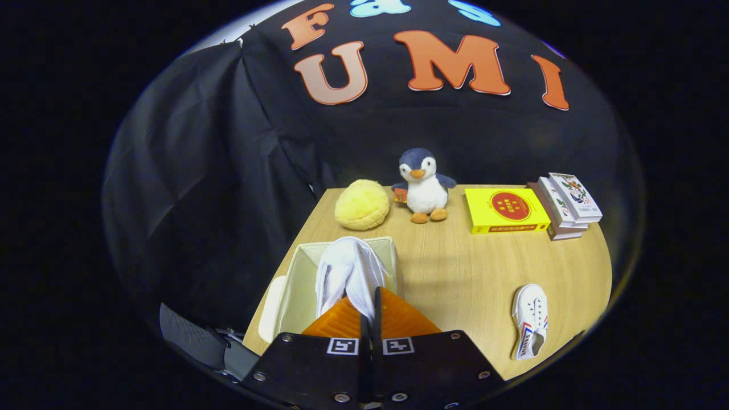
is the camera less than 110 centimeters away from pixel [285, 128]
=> yes
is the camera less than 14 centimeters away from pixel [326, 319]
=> yes
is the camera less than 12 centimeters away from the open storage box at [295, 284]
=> no
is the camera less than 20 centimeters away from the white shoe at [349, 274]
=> yes
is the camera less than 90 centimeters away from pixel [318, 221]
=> yes
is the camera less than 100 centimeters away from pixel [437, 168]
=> yes
